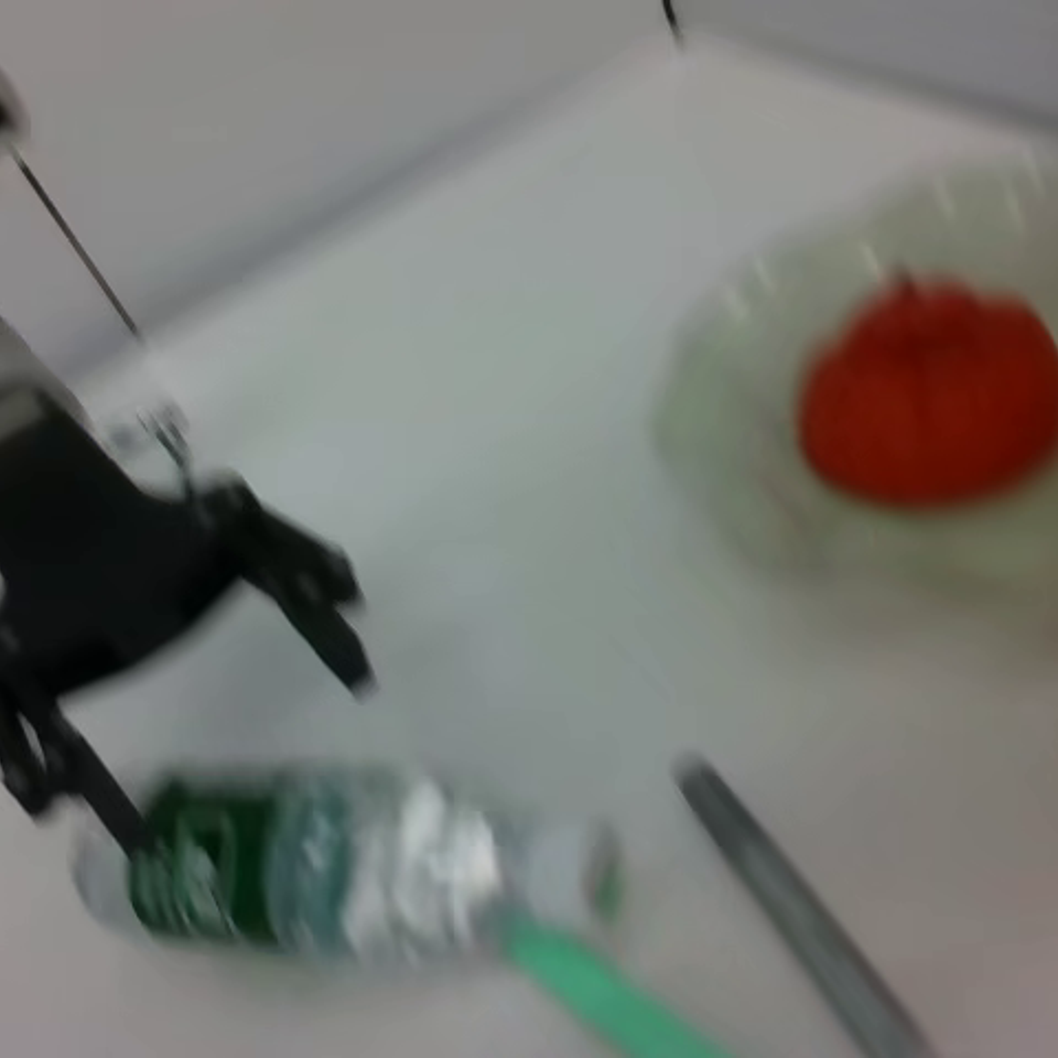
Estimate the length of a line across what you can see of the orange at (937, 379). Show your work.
Actual size ~ 7.6 cm
Endpoints: (924, 507), (948, 279)
Apparent size = sqrt((948 - 924)**2 + (507 - 279)**2) = 229 px
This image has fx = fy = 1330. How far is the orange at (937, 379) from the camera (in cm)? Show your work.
Distance = focal length * actual size / apparent size = 1330 * 7.6 / 229 = 44.1 cm
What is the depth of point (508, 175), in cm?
82.4
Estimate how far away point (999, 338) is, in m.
0.44
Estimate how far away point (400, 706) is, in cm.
50.2
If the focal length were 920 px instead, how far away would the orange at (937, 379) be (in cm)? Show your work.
Distance = focal length * actual size / apparent size = 920 * 7.6 / 229 = 30.5 cm
